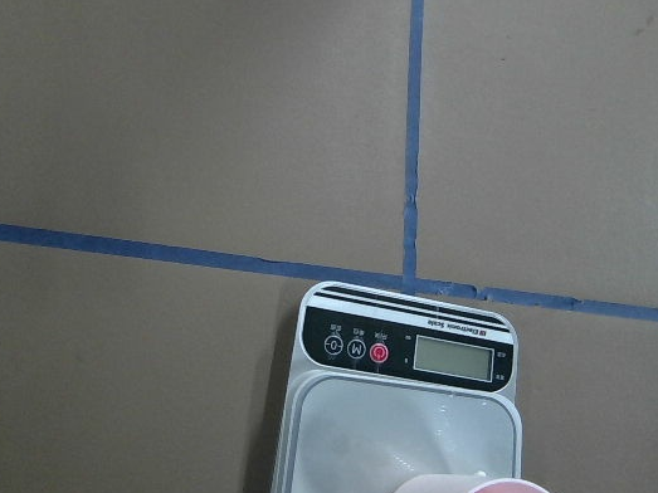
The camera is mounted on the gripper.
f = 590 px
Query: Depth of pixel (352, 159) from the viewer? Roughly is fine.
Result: roughly 40 cm
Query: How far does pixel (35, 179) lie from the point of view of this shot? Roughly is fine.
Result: roughly 34 cm
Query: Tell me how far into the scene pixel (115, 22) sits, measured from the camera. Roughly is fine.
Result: roughly 38 cm
